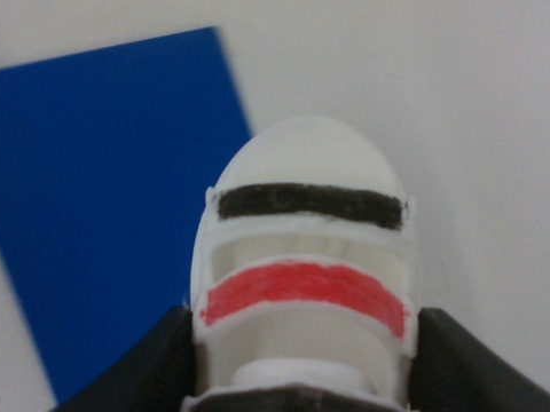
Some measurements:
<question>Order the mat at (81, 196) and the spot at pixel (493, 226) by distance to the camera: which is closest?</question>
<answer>mat at (81, 196)</answer>
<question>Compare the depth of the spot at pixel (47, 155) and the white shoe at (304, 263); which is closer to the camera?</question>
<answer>white shoe at (304, 263)</answer>
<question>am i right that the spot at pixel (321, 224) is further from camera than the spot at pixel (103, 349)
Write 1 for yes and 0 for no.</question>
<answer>0</answer>
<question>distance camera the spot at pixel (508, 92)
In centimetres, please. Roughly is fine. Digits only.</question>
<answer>26</answer>
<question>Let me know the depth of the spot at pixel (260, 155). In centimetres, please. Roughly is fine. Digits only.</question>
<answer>13</answer>
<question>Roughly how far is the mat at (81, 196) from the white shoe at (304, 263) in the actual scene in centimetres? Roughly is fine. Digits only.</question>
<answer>11</answer>
